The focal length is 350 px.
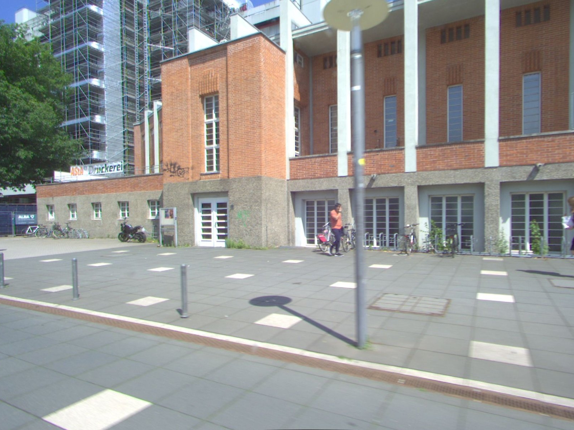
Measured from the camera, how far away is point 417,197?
1402cm

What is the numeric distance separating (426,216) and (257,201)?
23.6 ft

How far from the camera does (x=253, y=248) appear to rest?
1551cm

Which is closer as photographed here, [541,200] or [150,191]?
[541,200]

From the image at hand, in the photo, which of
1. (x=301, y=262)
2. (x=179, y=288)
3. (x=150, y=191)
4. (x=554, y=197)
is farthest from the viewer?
(x=150, y=191)

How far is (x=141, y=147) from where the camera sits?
3795 centimetres

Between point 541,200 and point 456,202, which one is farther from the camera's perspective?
point 456,202

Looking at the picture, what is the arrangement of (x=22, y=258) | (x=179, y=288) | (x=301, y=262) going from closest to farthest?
(x=179, y=288), (x=301, y=262), (x=22, y=258)

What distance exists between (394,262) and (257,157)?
7.57 metres

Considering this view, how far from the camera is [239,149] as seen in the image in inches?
628

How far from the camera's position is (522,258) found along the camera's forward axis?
11.2m

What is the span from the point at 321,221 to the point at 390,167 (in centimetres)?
695

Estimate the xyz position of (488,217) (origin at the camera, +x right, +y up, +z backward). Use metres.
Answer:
(7.47, -0.10, -12.69)

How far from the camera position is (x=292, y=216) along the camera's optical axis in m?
17.2

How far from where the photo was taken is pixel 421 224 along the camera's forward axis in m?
14.3

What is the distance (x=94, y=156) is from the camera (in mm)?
47259

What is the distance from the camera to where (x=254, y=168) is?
50.9 ft

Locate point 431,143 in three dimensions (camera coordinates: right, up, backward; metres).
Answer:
(6.73, 3.18, -16.04)

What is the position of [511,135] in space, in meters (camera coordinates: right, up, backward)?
(9.48, 3.24, -14.41)

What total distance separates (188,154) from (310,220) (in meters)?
6.89

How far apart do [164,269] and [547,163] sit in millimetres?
13120

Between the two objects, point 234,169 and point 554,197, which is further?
point 234,169

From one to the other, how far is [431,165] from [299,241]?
22.9 feet
